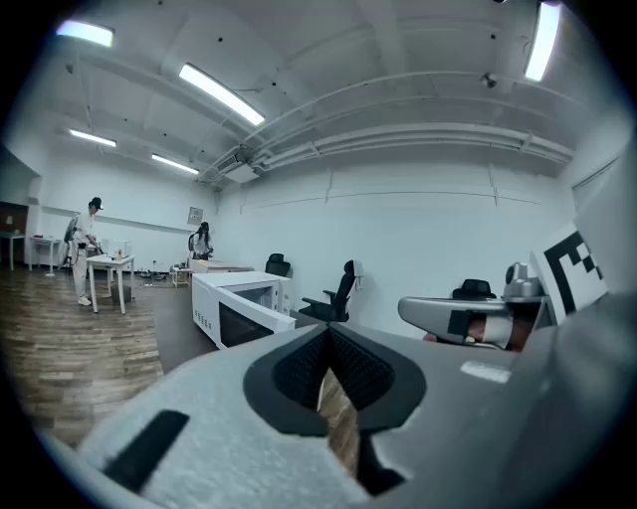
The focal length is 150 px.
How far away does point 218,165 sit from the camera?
111.09 inches

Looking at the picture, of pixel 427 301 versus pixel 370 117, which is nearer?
pixel 427 301

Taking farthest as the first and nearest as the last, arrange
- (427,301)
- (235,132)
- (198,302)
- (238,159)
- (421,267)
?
1. (238,159)
2. (235,132)
3. (421,267)
4. (198,302)
5. (427,301)

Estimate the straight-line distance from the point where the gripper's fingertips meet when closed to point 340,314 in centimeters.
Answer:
173.8

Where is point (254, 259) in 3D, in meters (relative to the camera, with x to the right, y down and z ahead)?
(-1.531, 0.185, 3.183)

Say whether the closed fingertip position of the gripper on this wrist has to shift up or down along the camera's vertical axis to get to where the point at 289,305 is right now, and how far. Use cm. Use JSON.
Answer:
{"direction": "down", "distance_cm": 25.1}

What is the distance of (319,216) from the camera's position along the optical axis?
2451 mm

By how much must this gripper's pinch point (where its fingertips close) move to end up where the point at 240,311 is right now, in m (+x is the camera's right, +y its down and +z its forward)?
(-0.244, 0.119, 0.273)

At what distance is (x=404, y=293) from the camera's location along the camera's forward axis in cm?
174.4

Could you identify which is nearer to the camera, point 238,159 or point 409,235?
point 409,235

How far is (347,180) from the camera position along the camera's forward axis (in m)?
2.27

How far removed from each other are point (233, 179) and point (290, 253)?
101.05 inches

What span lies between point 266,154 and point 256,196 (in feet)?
3.77

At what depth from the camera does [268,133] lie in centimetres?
248.8

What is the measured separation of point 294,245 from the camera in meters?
2.66

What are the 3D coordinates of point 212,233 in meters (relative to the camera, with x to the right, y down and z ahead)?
(-3.764, -0.637, 4.442)

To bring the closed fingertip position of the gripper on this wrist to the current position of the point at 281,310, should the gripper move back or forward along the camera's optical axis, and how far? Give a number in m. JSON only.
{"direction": "forward", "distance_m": 0.663}

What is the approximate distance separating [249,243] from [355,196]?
2592 millimetres

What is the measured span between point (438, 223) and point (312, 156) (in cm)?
210.2

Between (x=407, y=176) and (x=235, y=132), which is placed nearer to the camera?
(x=407, y=176)

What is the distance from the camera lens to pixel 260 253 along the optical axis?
3.10 metres

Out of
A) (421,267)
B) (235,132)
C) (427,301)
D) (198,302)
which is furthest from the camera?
(235,132)

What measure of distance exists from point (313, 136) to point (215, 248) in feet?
14.06

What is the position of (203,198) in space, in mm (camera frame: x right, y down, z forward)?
(-3908, -1757, 4016)

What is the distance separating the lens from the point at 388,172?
1960 millimetres

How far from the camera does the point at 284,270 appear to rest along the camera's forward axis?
2.46 m

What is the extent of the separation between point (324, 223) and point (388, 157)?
1.44 metres
